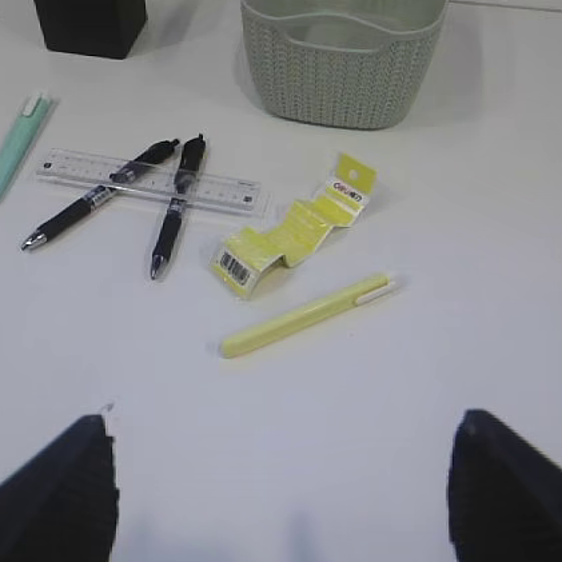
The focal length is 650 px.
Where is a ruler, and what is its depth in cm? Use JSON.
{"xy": [227, 195], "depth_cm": 46.2}
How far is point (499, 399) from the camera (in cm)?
38.0
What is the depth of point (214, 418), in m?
0.369
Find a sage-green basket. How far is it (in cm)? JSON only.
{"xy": [334, 62], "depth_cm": 47.5}
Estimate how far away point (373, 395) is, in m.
0.380
